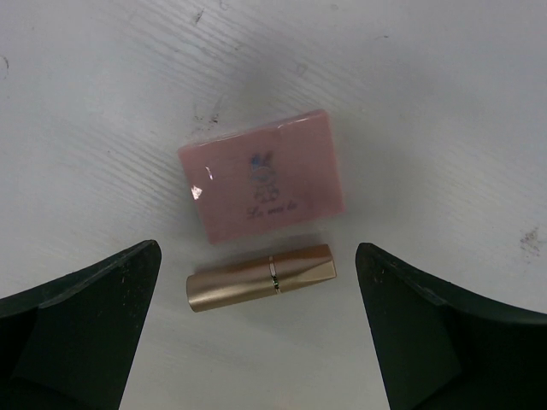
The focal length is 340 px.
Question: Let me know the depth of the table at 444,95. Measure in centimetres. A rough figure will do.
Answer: 16 cm

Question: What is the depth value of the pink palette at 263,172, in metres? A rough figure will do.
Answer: 0.16 m

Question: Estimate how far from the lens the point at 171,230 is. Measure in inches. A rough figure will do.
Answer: 7 in

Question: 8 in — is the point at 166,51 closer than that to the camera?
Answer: yes

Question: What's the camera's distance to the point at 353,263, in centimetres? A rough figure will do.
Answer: 19 cm

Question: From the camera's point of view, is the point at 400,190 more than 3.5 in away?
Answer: yes

